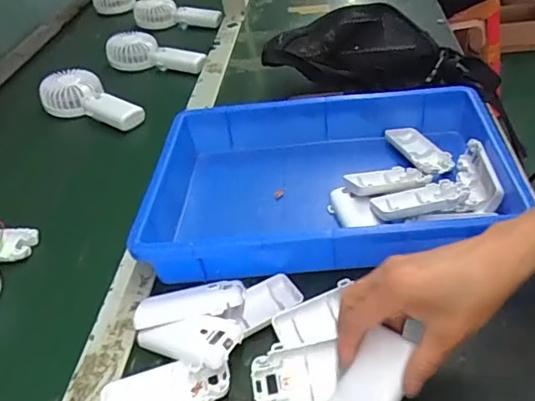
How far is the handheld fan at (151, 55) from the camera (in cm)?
88.6
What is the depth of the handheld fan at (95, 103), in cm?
76.3
